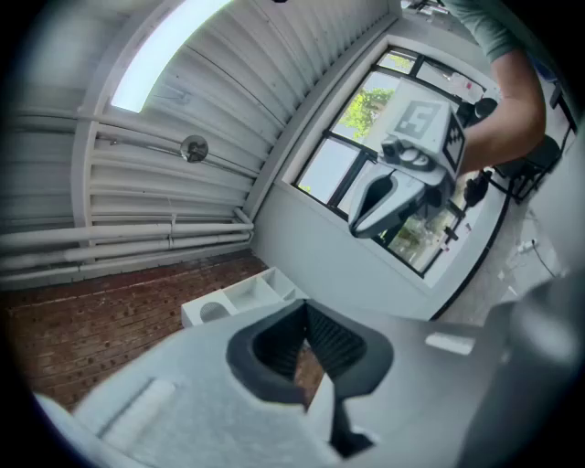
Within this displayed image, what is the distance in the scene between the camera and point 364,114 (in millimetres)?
1475

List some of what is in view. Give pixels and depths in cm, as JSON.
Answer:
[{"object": "cabinet", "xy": [238, 298], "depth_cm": 119.6}]

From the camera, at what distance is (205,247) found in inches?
54.04

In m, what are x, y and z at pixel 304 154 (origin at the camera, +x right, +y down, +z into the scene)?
(0.110, -1.093, 1.786)

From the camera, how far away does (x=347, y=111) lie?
5.156 ft

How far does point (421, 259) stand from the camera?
136.7 cm

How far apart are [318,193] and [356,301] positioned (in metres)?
1.490

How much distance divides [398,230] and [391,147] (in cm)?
171.6

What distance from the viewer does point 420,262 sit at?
4.500 ft

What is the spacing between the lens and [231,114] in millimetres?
1026

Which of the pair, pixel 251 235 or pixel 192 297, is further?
pixel 251 235

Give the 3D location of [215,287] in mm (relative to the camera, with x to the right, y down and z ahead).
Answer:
(-827, 558, 1224)

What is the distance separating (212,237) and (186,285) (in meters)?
0.565

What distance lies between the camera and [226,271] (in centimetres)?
147.3

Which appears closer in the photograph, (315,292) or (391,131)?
(391,131)

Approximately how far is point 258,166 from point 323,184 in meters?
0.934

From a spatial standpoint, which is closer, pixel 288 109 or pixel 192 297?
pixel 192 297

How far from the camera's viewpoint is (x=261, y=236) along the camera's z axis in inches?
78.13
